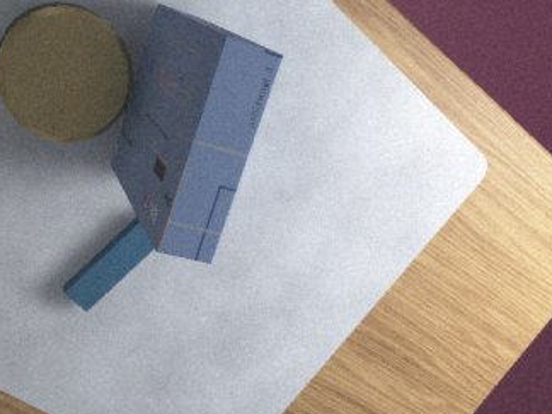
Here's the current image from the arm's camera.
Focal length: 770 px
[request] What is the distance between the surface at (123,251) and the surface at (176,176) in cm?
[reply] 17.9 centimeters
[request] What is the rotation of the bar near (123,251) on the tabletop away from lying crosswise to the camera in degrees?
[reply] 39 degrees
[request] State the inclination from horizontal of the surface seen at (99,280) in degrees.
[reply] 0 degrees
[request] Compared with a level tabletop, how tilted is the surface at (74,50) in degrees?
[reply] 0 degrees
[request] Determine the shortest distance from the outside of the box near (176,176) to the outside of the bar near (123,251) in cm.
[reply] 2.5 centimeters
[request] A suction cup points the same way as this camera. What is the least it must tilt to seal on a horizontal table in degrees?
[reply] 27 degrees
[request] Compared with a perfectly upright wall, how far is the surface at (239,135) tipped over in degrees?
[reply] 90 degrees
